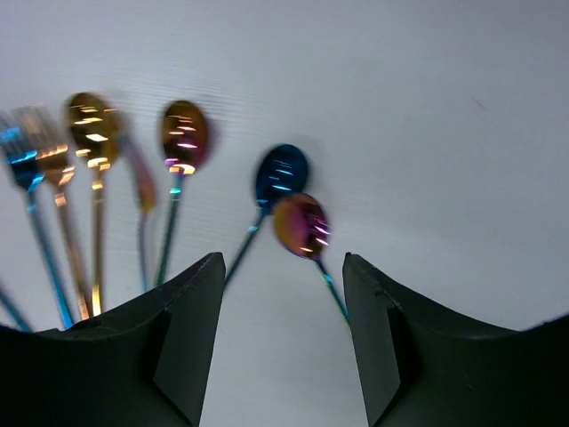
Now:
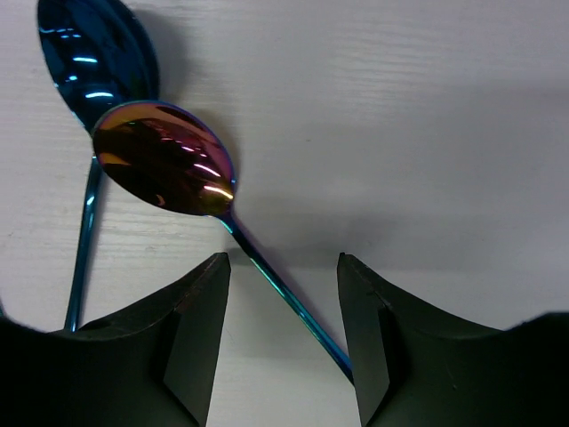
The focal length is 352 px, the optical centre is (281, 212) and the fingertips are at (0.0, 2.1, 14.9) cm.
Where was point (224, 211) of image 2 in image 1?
[316, 255]
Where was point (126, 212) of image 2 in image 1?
[262, 254]
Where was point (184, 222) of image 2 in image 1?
[292, 263]
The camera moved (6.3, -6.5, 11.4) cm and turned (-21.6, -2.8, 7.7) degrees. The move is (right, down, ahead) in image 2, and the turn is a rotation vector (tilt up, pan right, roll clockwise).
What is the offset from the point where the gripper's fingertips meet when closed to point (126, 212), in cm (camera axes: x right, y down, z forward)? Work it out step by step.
Same point in image 1: (262, 254)
Lens distortion: small
Without the rotation = (262, 254) rotated by (21.6, 2.8, -7.7) degrees = (276, 121)
Shift in x = 276 - 126 = 150 px
Pixels from centre = 276 - 281 = -5 px
Depth = (focal length × move right - pixels from centre × move ahead) / shift = (352 × 6.3 - (-5) × 11.4) / 150 = (2217.6 - (-57)) / 150 = 2274.6 / 150 = 15.2 cm
Right of the camera = (x - centre x) × depth / focal length = (126 - 281) × 15.2 / 352 = -6.7 cm
Down from the camera = (y - centre y) × depth / focal length = (212 - 212) × 15.2 / 352 = 0.0 cm
Offset = (right, down, depth) - fingertips = (-6.7, 0.0, 15.2) - (0.0, 2.1, 14.9) = (-6.7, -2.1, 0.3) cm
Is that point where the fingertips would close? no
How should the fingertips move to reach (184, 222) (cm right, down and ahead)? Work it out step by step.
Same point in image 1: (292, 263)
Lens distortion: small
Without the rotation = (292, 263) rotated by (21.6, 2.8, -7.7) degrees = (308, 126)
Shift in x = 308 - 184 = 124 px
Pixels from centre = 308 - 281 = 27 px
Depth = (focal length × move right - pixels from centre × move ahead) / shift = (352 × 6.3 - 27 × 11.4) / 124 = (2217.6 - 307.8) / 124 = 1909.8 / 124 = 15.4 cm
Right of the camera = (x - centre x) × depth / focal length = (184 - 281) × 15.4 / 352 = -4.2 cm
Down from the camera = (y - centre y) × depth / focal length = (222 - 212) × 15.4 / 352 = 0.4 cm
Offset = (right, down, depth) - fingertips = (-4.2, 0.4, 15.4) - (0.0, 2.1, 14.9) = (-4.2, -1.7, 0.5) cm
Is that point where the fingertips would close? no
